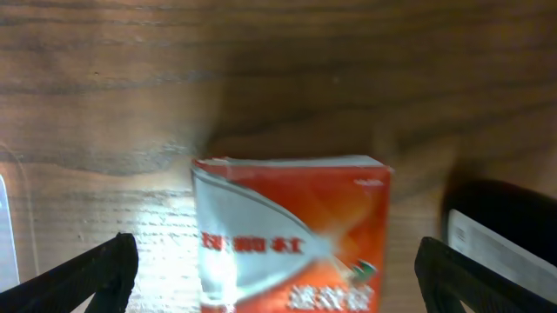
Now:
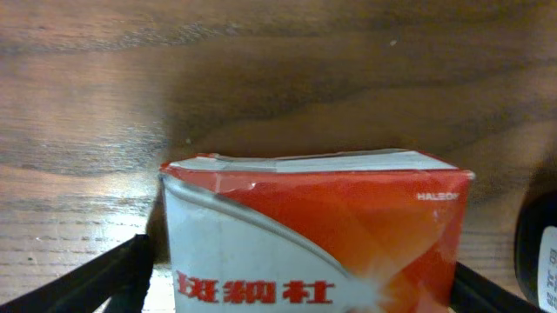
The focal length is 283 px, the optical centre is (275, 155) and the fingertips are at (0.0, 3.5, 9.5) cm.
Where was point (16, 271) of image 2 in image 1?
[68, 246]
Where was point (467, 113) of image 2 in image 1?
[399, 129]
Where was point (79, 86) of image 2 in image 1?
[119, 112]
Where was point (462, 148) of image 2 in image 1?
[398, 153]
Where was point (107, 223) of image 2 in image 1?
[135, 210]
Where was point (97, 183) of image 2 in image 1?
[129, 180]
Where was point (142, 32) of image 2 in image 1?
[162, 75]
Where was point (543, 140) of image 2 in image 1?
[451, 149]
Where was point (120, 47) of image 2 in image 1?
[148, 85]
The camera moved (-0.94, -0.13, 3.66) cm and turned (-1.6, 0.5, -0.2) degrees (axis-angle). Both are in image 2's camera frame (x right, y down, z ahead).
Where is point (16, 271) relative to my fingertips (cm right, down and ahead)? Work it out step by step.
Match in image 1: (68, 246)
Lens distortion: small
With the camera's turn undone = (68, 246) rotated by (1.6, -0.5, 0.2) degrees = (66, 237)
Disparity in x = 66 - 16 = 50 px
Pixels from centre = 66 - 275 = -209 px
Depth = (focal length · move right - pixels from centre · move ahead) / disparity = (283 · (-0.94) - (-209) · 3.66) / 50 = (-266.02 - (-764.94)) / 50 = 498.92 / 50 = 10.0 cm
Right of the camera ≈ -9.3 cm
Down from the camera ≈ 4.2 cm
From the fingertips = (right, down, depth) - fingertips = (-9.3, 4.2, 10.0) - (0.0, 3.5, 9.5) = (-9.3, 0.7, 0.5) cm
Would closing now pinch that exact spot? no
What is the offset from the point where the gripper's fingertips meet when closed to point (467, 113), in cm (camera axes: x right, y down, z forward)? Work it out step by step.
Match in image 1: (399, 129)
Lens distortion: small
With the camera's turn undone = (399, 129) rotated by (1.6, -0.5, 0.2) degrees = (397, 122)
Disparity in x = 397 - 467 = -70 px
Pixels from centre = 397 - 275 = 122 px
Depth = (focal length · move right - pixels from centre · move ahead) / disparity = (283 · (-0.94) - 122 · 3.66) / (-70) = (-266.02 - 446.52) / (-70) = -712.54 / (-70) = 10.2 cm
Right of the camera = (x - centre x) · depth / focal length = (467 - 275) · 10.2 / 283 = 6.9 cm
Down from the camera = (y - centre y) · depth / focal length = (113 - 155) · 10.2 / 283 = -1.5 cm
From the fingertips = (right, down, depth) - fingertips = (6.9, -1.5, 10.2) - (0.0, 3.5, 9.5) = (6.9, -5.0, 0.7) cm
Would closing now pinch that exact spot? no
